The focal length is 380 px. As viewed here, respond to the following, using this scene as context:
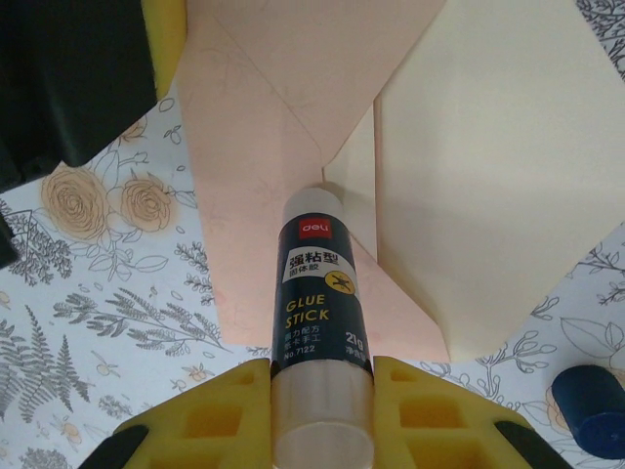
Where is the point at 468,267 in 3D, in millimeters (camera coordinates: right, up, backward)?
(63, -14, -156)

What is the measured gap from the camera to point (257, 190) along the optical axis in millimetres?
165

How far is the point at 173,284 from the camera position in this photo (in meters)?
0.194

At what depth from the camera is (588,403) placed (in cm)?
14.6

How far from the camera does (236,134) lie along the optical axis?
0.160 metres

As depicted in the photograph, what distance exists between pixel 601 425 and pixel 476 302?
0.199ft

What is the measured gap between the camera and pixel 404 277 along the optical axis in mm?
163

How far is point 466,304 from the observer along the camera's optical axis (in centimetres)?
16.1

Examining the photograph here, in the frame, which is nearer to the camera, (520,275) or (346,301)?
(346,301)

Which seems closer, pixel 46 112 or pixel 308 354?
pixel 308 354

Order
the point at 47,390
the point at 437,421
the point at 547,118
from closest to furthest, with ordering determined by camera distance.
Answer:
the point at 437,421 → the point at 547,118 → the point at 47,390

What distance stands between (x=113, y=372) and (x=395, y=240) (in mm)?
186

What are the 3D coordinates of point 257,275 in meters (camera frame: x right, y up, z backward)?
(-0.027, -0.019, -0.179)

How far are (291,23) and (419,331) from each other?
0.135 metres

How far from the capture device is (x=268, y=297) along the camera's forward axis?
182mm

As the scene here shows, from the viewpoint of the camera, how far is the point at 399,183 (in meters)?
0.151

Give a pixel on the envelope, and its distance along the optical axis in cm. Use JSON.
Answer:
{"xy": [255, 195], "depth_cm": 16.6}

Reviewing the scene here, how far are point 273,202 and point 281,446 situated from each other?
0.359 ft

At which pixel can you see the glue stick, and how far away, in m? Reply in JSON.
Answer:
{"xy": [320, 282], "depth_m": 0.097}
